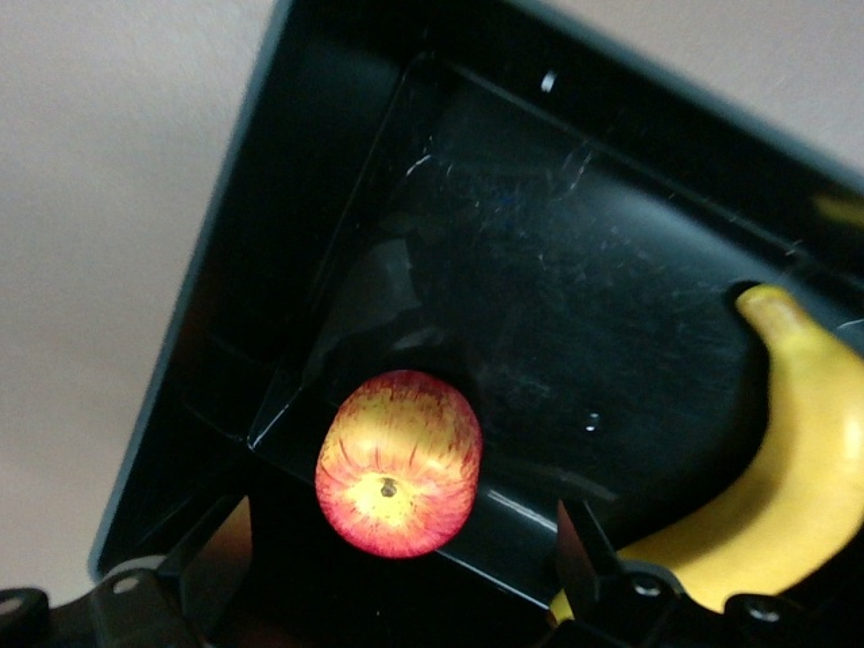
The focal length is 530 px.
The depth at the tray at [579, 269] is 9 inches.
The depth at the banana is 8 inches.
The depth at the red-and-yellow streaked apple is 8 inches.
The gripper is lined up with the banana once it moves 6 inches right and 0 inches up.
Taken left-right from the claw, the tray is located 3 inches right.
